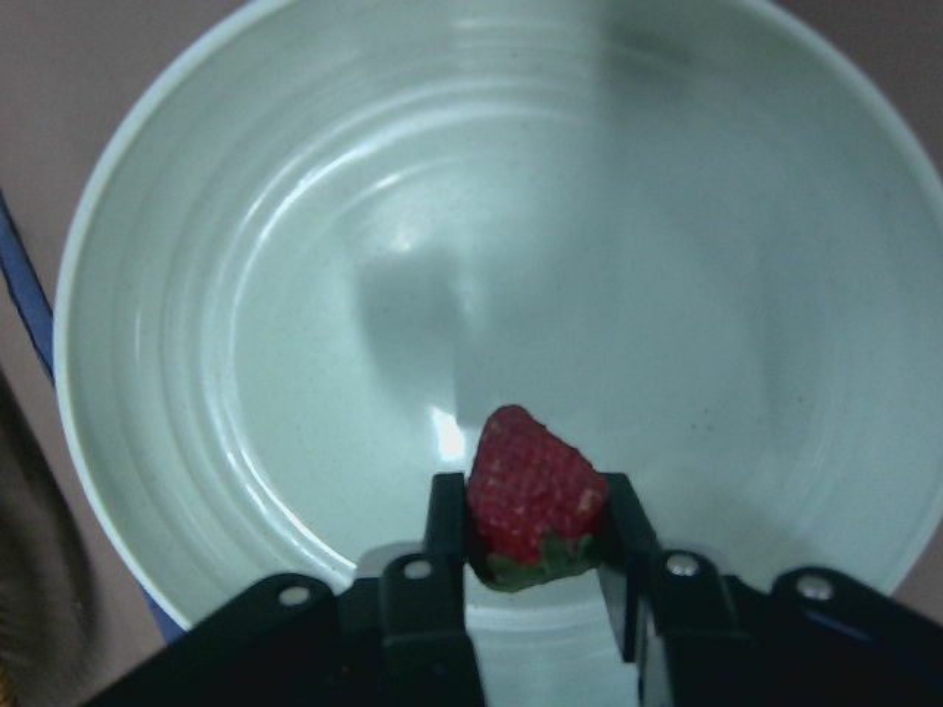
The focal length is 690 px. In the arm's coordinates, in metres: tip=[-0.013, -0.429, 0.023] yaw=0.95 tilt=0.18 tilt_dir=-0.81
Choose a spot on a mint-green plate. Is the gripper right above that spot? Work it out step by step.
Mint-green plate: at (643, 221)
Where the gripper would land: (533, 518)
Error right in the picture ≈ 0.024 m
Error up in the picture ≈ 0.064 m
Picture right, in the arm's axes = (cos(yaw), sin(yaw)) = (cos(0.95), sin(0.95)) = (0.582, 0.813)
Picture up, in the arm's axes = (-sin(yaw), cos(yaw)) = (-0.813, 0.582)
Move = error right × picture right + error up × picture up = 0.024 × (0.582, 0.813) + 0.064 × (-0.813, 0.582) = (-0.038, 0.057) m
Target = tip + move = (-0.013, -0.429) + (-0.038, 0.057) = (-0.051, -0.372) m
Distance to move = √((-0.038)² + 0.057²) = 0.069 m
Lined up (within 0.02 m)? 0.069 ≥ 0.02, so no
